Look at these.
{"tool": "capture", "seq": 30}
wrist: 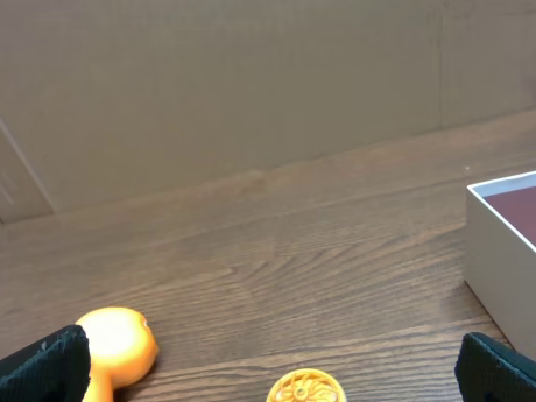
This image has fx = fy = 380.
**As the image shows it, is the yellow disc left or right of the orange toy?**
right

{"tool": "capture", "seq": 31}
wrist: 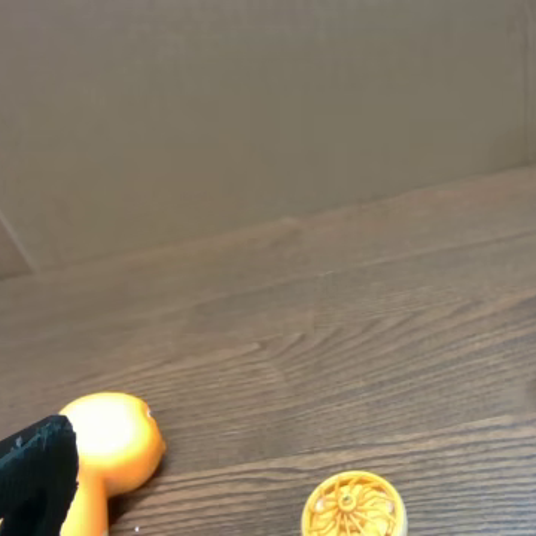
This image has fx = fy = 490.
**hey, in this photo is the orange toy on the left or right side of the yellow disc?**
left

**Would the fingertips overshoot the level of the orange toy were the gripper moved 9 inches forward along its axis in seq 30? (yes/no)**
yes

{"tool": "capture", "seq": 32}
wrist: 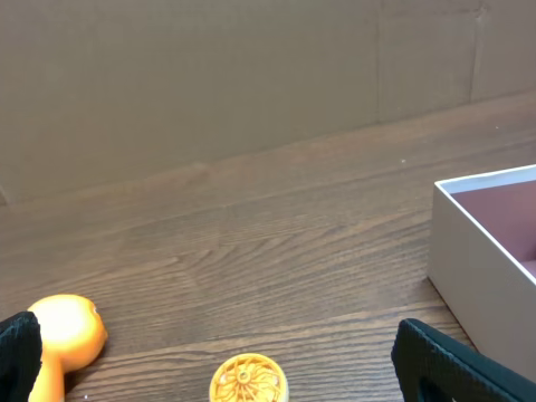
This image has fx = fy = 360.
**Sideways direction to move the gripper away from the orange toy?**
right

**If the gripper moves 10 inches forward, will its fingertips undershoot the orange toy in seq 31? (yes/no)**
no

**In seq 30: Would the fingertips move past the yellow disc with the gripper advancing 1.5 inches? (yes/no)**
no

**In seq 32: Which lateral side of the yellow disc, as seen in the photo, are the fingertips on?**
left

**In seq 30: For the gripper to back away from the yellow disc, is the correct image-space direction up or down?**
up

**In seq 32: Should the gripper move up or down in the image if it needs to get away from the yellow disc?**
up

